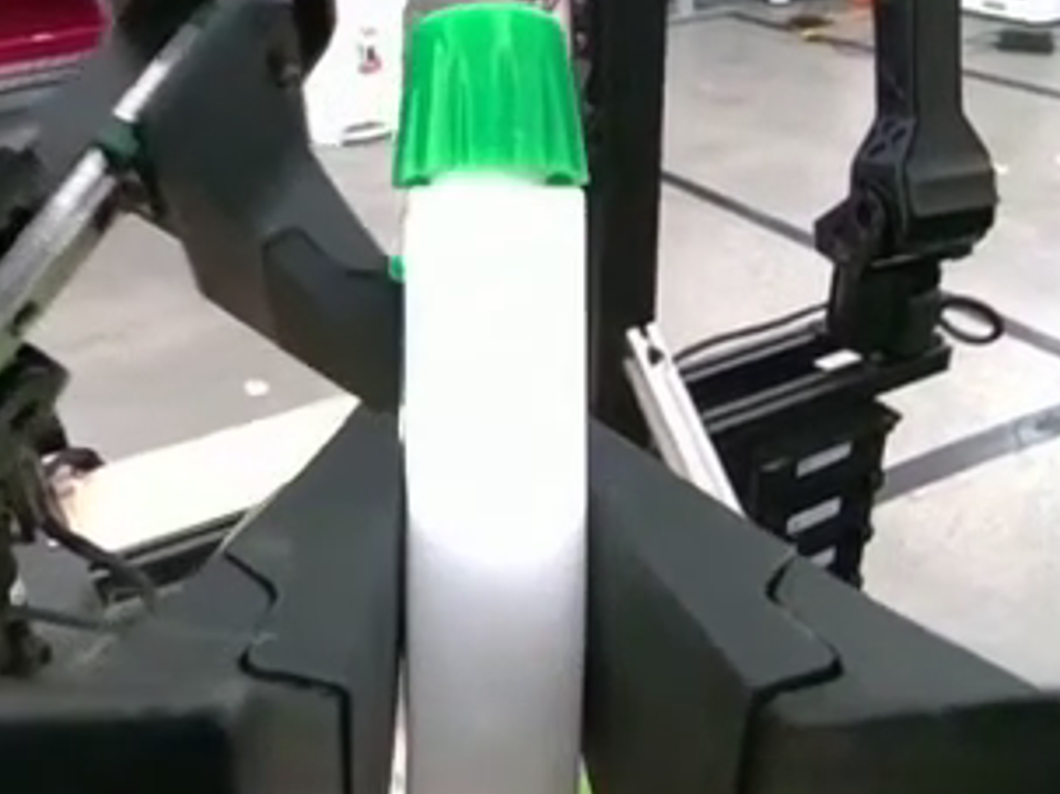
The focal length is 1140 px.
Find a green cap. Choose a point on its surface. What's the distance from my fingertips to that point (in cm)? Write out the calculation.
Where the fingertips would meet: pixel (478, 478), depth: about 11.0 cm
Green cap: pixel (491, 113), depth: about 8.8 cm
Forward = object depth - fingertip depth = 8.8 - 11.0 = -2.2 cm
Right of the fingertips: about -0.1 cm
Down from the fingertips: about -3.2 cm
Straight-line distance = sqrt(forward^2 + right^2 + down^2) = sqrt((-2.2)^2 + (-0.1)^2 + (-3.2)^2) = 3.9 cm
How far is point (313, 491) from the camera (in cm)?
8.7
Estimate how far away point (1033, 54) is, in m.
4.653
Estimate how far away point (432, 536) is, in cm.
8.4
